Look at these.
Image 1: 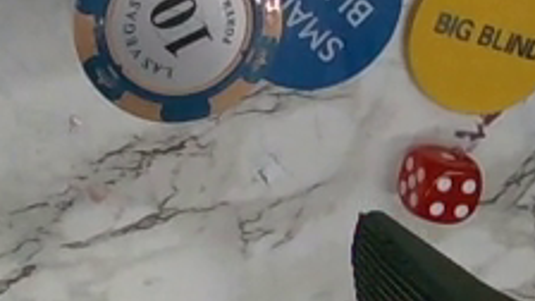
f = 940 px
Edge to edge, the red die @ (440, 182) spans 2.4 cm.
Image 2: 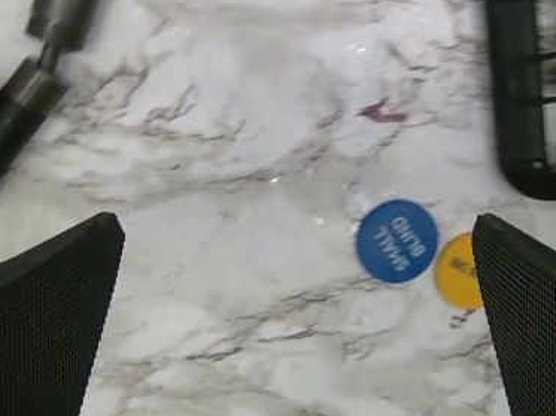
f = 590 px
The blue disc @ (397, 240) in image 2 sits 33.4 cm from the camera.
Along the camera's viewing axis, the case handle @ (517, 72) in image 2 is 31.4 cm out.
